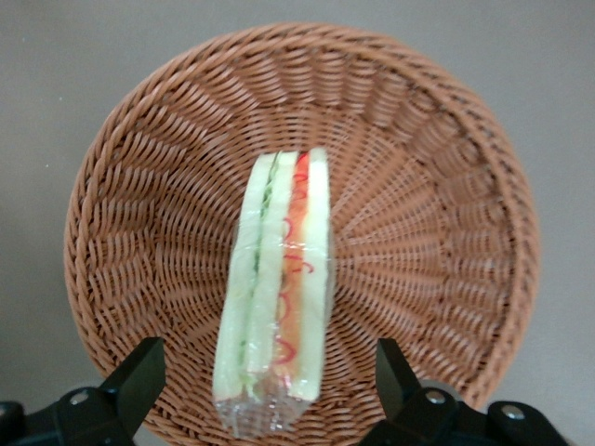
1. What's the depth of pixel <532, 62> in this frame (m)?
0.258 m
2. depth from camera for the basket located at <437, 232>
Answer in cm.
25.9 cm
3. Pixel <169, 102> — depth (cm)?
21.8 cm
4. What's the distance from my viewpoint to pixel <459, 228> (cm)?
25.2 cm
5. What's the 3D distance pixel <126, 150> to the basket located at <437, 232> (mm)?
216 mm
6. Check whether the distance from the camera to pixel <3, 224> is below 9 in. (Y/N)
N
